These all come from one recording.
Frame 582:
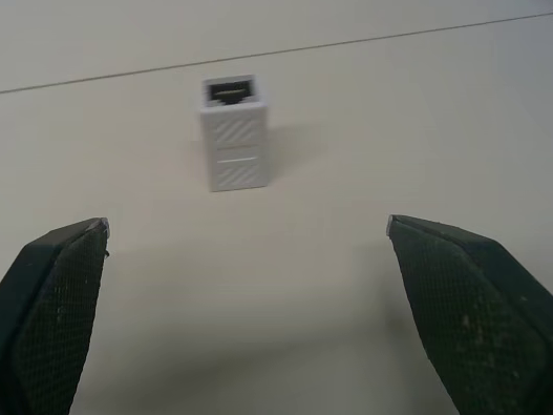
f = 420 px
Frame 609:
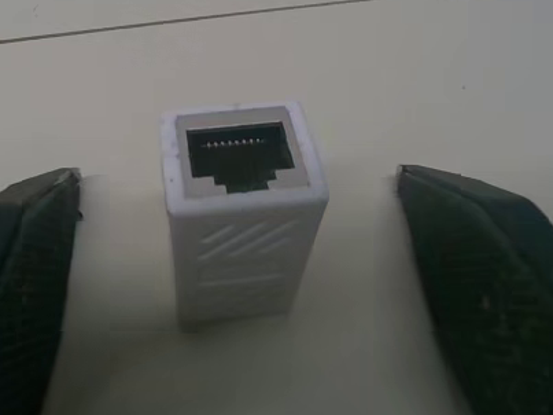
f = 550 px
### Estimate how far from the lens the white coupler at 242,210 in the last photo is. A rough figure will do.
3 in.

